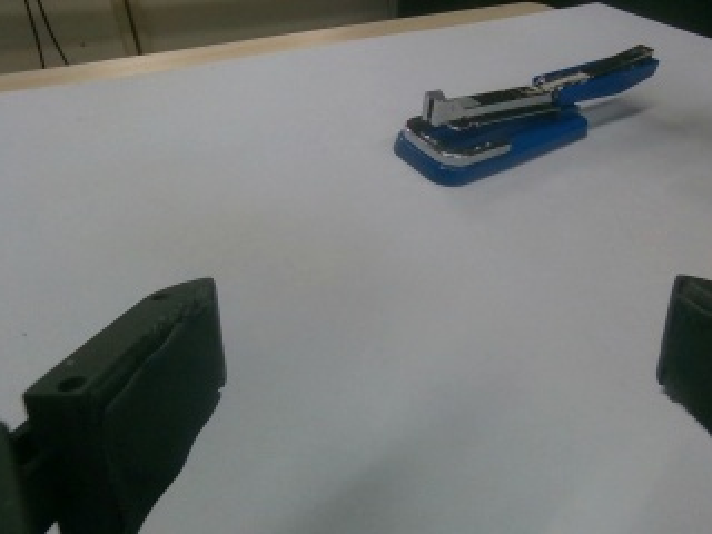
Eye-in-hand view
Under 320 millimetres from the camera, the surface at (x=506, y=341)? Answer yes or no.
Yes
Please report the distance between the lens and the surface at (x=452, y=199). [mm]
It's about 258 millimetres away.
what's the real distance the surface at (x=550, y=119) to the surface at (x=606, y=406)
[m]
About 0.206 metres.
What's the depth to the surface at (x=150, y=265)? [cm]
21.4 centimetres, roughly.
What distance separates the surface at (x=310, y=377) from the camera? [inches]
The surface at (x=310, y=377) sits about 6.8 inches away.
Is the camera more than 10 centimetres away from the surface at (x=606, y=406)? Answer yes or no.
Yes
